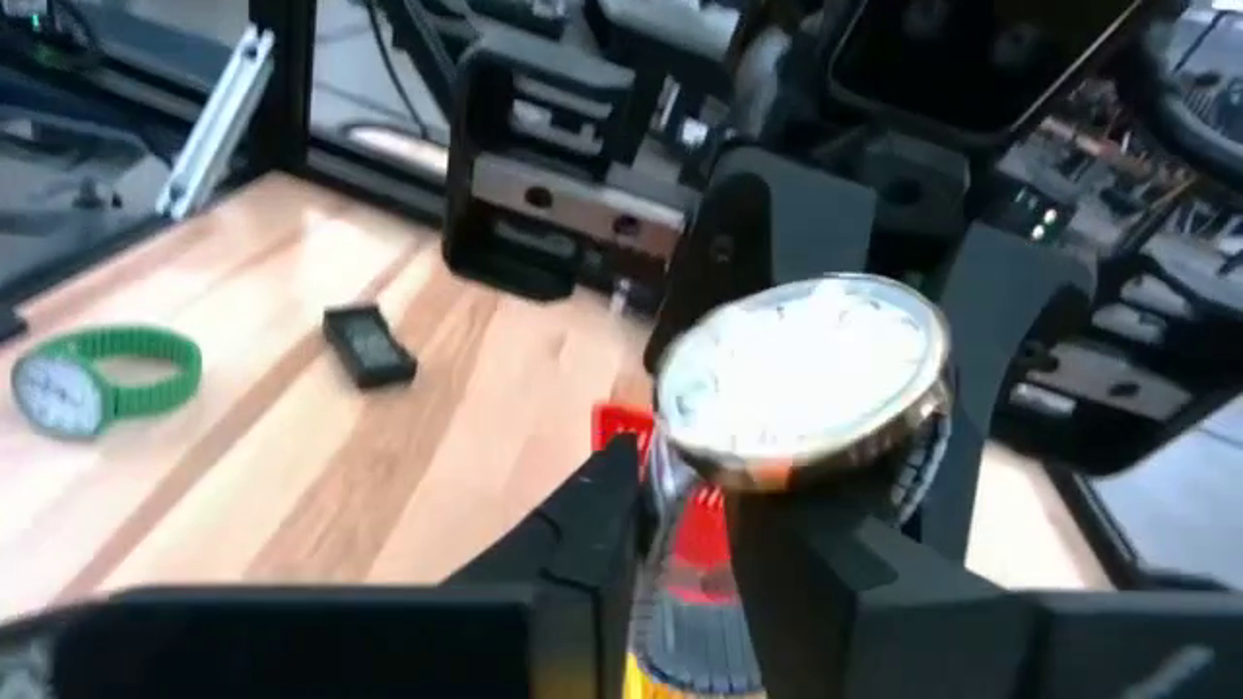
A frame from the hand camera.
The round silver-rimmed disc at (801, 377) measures 0.04 m across.
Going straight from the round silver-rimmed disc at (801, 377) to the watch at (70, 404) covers 0.34 m.
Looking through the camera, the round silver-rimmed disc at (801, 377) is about 0.08 m away.
